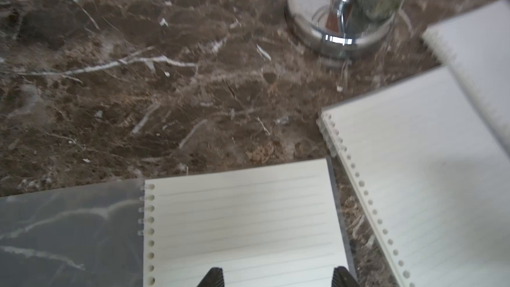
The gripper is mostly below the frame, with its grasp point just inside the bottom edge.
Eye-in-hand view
What is the separation between the fingertips and the top lined page at x=252, y=222? Give it in centimeters. Format: JSON -> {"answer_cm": 9.8}
Is the large lined notebook at x=463, y=223 positioned to the left or right of the gripper in this frame? Format: JSON -> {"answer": "right"}
From the fingertips, how far forward (along the gripper axis) is the large lined notebook at x=463, y=223? Give it in centimeters. Format: JSON -> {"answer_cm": 8.9}
